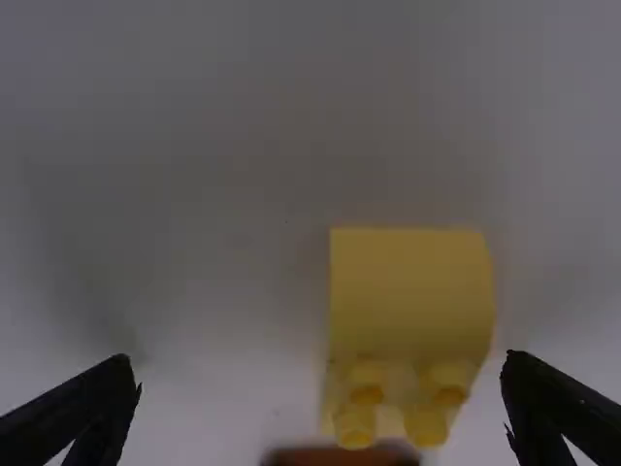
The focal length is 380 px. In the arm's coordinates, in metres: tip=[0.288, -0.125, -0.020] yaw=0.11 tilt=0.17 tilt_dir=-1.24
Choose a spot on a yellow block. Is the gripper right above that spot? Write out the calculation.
Yellow block: pixel (412, 298)
Where the gripper would land: (319, 340)
Error right in the image: about 0.019 m
Error up in the image: about 0.027 m
Image right, in the arm's axes = (cos(yaw), sin(yaw)) = (cos(0.11), sin(0.11)) = (0.994, 0.110)
Image up, in the arm's axes = (-sin(yaw), cos(yaw)) = (-0.110, 0.994)
Move = error right * image right + error up * image up = 0.019 * (0.994, 0.110) + 0.027 * (-0.110, 0.994) = (0.016, 0.029) m
Goal = tip + move = (0.288, -0.125) + (0.016, 0.029) = (0.304, -0.096) m
Distance to move = sqrt(0.016^2 + 0.029^2) = 0.033 m
Lined up (within 0.02 m)? 0.033 >= 0.02, so no
